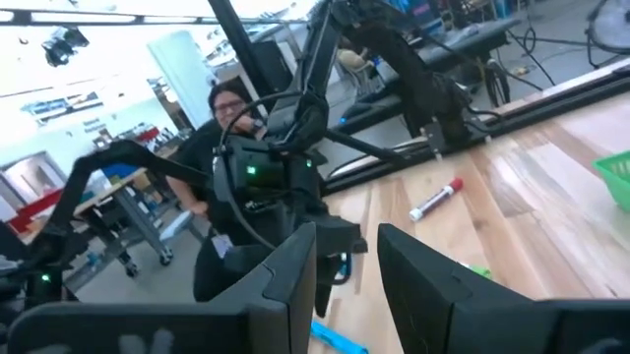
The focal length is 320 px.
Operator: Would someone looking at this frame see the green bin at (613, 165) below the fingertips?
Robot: No.
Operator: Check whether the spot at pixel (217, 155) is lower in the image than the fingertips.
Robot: No.
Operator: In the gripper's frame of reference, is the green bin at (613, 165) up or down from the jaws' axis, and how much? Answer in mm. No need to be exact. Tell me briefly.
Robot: You'd move 64 mm down.
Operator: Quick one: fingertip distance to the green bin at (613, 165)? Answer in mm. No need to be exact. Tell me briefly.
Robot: Estimated at 447 mm.
